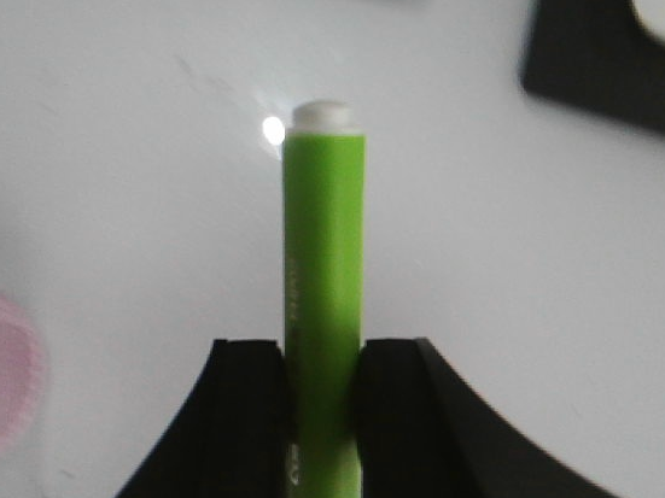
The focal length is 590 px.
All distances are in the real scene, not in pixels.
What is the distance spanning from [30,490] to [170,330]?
0.086m

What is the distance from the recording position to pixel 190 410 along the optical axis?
3.60 inches

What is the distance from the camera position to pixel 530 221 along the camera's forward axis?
30.2 cm

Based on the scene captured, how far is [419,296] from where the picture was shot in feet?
0.946

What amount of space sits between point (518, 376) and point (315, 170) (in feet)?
0.699

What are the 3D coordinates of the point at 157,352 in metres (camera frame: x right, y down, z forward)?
(-0.081, 0.048, 0.275)

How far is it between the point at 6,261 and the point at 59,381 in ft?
0.218

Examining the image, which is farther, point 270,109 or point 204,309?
point 270,109

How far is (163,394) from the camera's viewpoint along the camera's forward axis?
0.885ft

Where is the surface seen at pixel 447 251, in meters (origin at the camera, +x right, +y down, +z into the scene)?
(0.056, 0.001, 0.295)

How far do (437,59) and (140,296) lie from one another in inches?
7.96

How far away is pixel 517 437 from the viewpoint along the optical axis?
85mm

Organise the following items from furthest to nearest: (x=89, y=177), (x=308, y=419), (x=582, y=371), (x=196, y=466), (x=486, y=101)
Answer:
(x=486, y=101) > (x=89, y=177) > (x=582, y=371) > (x=308, y=419) > (x=196, y=466)

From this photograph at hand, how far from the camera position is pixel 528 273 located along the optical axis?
29.3cm

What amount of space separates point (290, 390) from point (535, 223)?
0.225 meters

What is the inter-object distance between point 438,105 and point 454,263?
89 mm

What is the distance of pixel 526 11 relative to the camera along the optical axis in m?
0.340

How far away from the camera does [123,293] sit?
283 millimetres

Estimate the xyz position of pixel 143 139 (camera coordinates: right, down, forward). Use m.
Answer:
(-0.100, -0.058, 0.309)

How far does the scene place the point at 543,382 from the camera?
27.7cm

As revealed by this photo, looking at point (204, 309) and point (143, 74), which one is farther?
point (143, 74)

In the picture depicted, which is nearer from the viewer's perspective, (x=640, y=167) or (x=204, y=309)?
(x=204, y=309)

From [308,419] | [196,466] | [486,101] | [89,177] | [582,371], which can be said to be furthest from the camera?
[486,101]
